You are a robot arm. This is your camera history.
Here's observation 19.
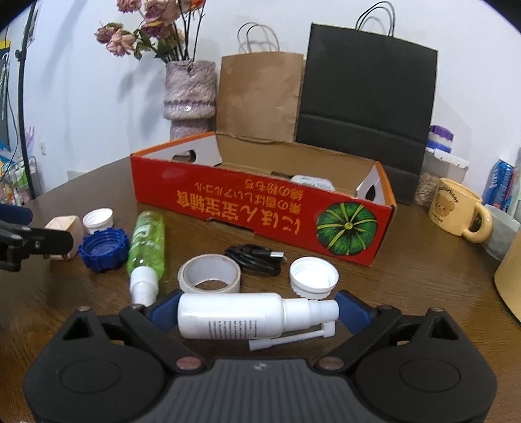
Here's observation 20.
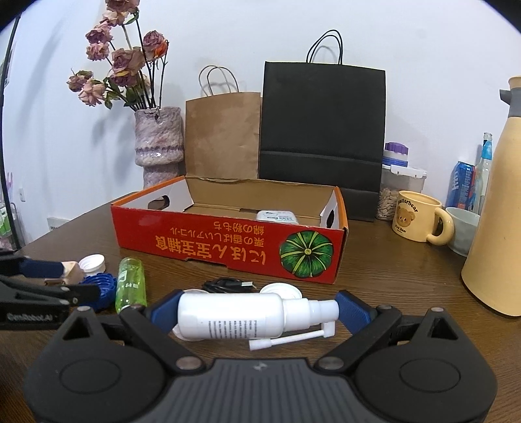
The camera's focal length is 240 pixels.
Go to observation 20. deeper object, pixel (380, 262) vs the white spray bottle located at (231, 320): pixel (380, 262)
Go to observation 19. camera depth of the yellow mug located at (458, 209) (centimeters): 31
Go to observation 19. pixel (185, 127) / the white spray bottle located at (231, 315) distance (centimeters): 54
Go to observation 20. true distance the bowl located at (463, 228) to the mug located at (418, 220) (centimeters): 9
